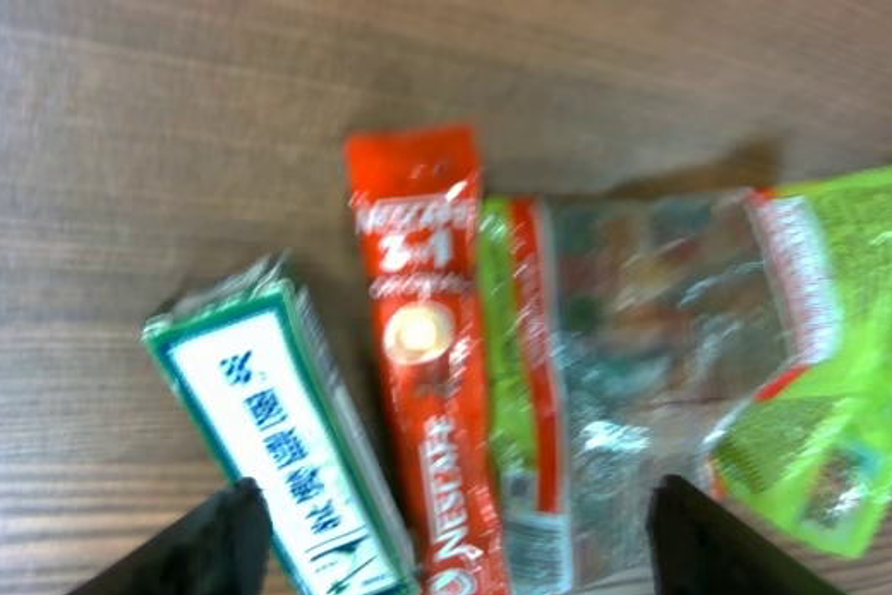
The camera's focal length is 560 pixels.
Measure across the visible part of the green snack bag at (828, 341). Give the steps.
Physical size ≈ 13.0 cm
Edge pixels: (767, 515), (891, 166)
Size in the image = √((891 − 767)² + (515 − 166)²) = 370 px
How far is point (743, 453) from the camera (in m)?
0.201
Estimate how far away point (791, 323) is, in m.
0.151
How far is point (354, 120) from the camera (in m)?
0.141
